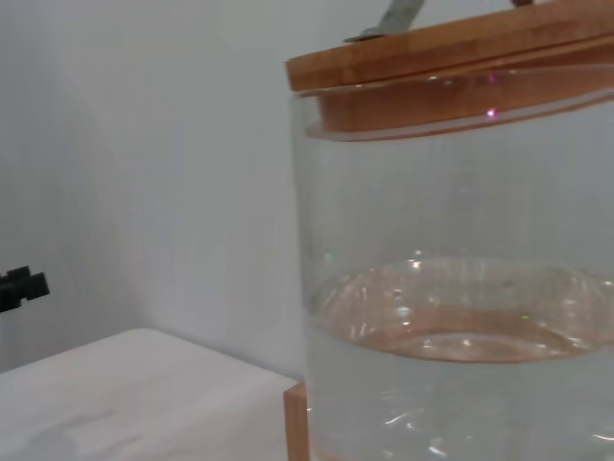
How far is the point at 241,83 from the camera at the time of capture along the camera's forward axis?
60.2cm

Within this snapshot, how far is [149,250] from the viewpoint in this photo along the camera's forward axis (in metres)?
0.771

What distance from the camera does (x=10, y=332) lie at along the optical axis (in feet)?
3.579

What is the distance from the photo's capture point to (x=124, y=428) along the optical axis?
0.578 metres

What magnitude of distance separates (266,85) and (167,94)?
16.2 centimetres

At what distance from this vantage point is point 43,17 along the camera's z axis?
32.21 inches

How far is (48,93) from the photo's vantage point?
84.9 cm

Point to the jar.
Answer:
[460, 318]

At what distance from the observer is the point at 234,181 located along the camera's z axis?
2.099 feet

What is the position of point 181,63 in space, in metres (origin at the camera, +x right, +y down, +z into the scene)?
(-0.148, -0.189, 0.657)

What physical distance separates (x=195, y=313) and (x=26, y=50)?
0.477 metres

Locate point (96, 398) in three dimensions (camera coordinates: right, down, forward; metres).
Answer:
(-0.239, 0.183, 0.645)

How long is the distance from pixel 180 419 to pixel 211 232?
8.29 inches

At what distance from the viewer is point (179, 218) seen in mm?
715

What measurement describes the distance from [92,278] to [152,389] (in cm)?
28.6
